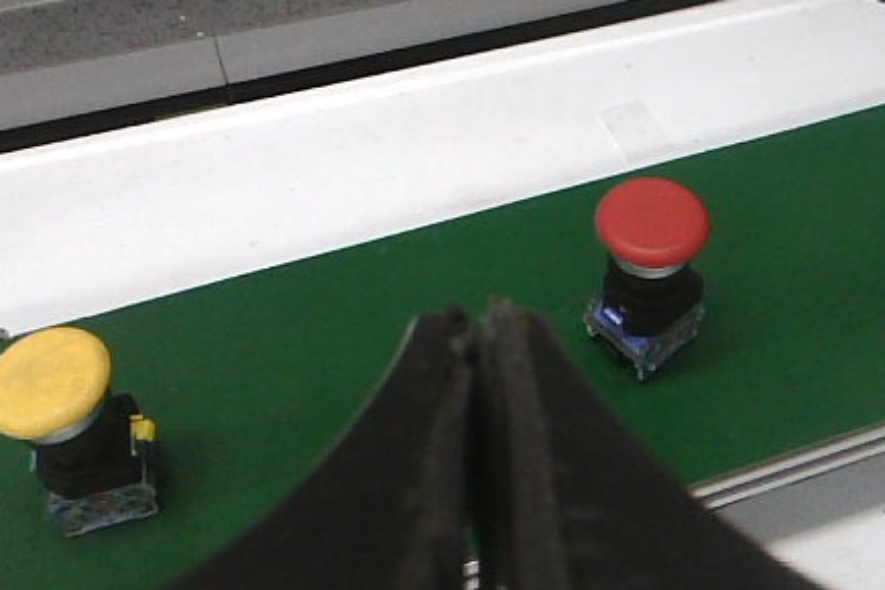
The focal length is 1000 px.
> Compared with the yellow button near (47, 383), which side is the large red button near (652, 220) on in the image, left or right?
Right.
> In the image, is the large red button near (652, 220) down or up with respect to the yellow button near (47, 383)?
Up.
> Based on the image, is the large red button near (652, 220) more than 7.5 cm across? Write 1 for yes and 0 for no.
0
